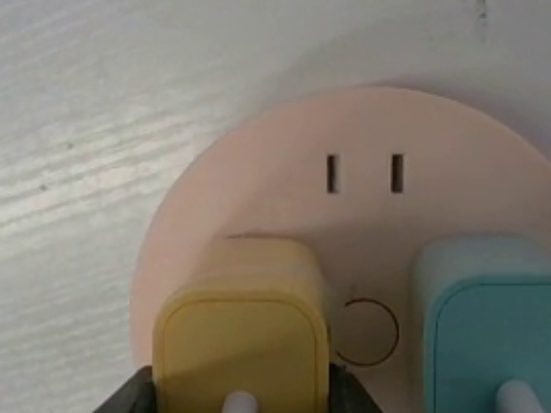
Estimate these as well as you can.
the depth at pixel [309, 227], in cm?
about 16.5 cm

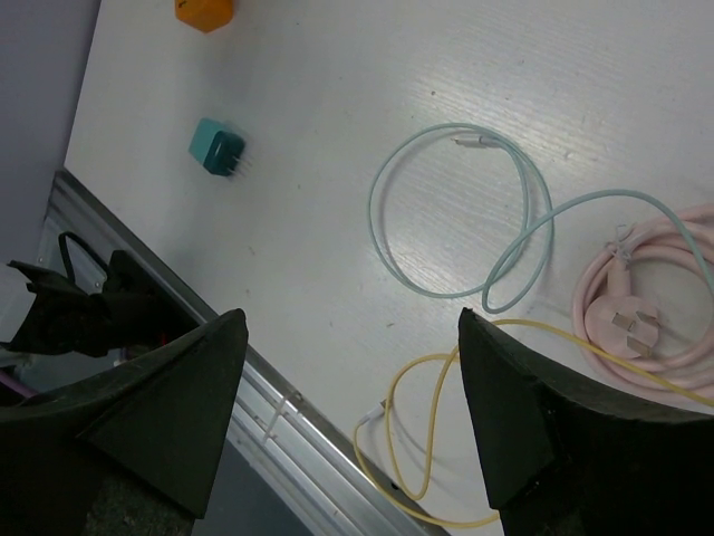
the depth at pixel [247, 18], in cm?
about 42.2 cm

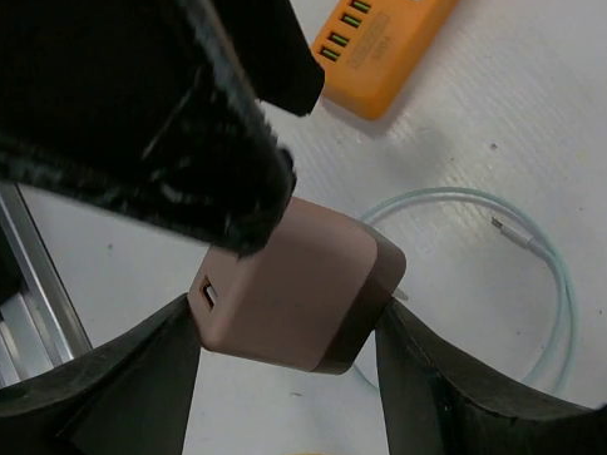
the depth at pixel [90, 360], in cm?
about 9.3 cm

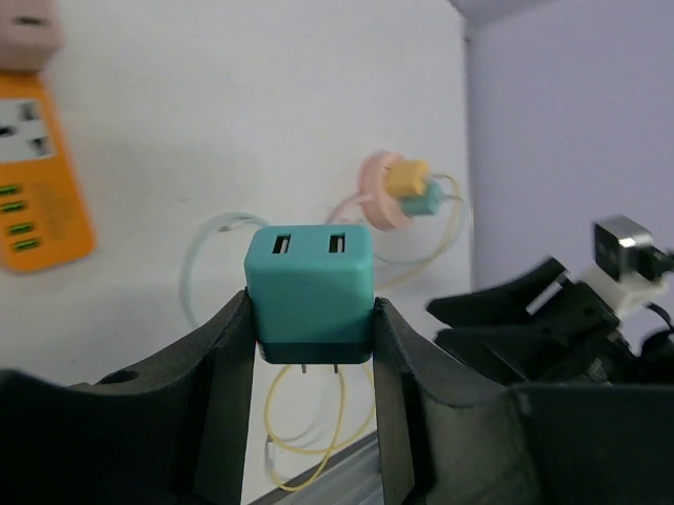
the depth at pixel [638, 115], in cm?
about 68.5 cm

